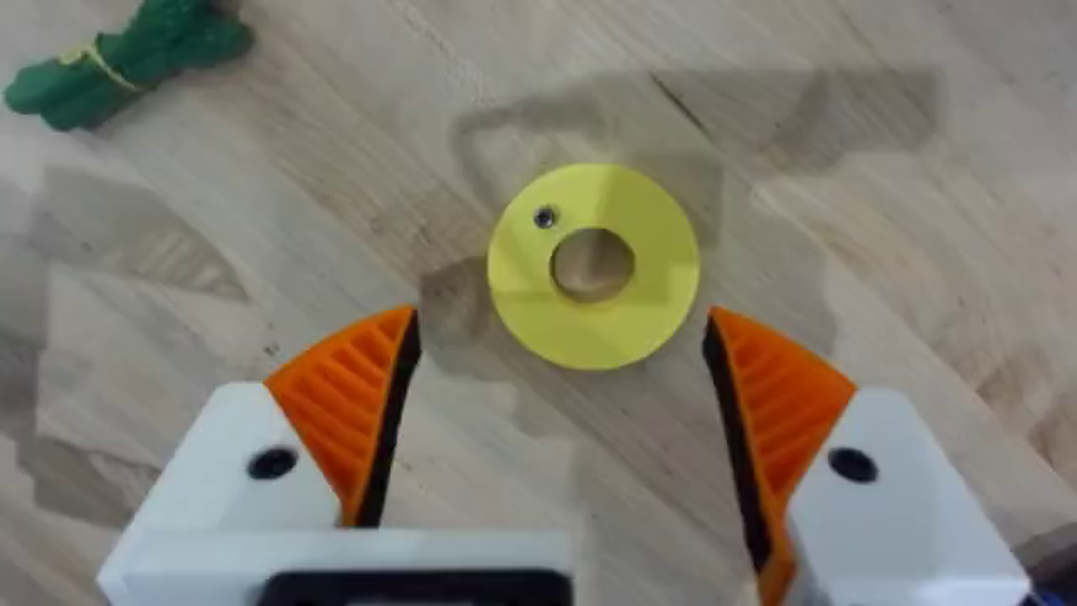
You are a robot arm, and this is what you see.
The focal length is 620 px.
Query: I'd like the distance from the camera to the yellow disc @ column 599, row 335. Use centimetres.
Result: 26.7 cm
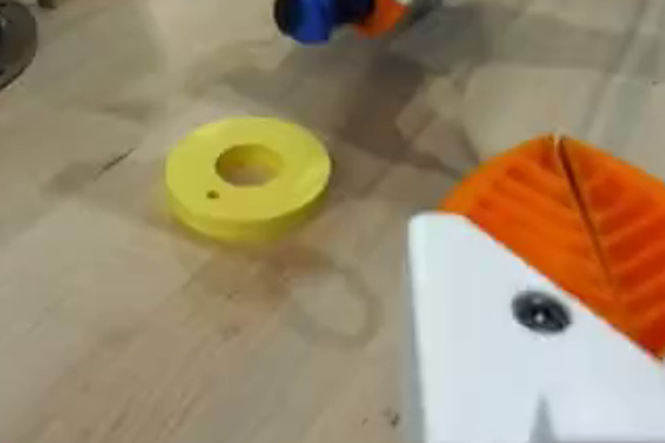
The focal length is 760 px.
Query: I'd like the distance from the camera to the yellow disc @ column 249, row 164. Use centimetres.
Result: 43.2 cm
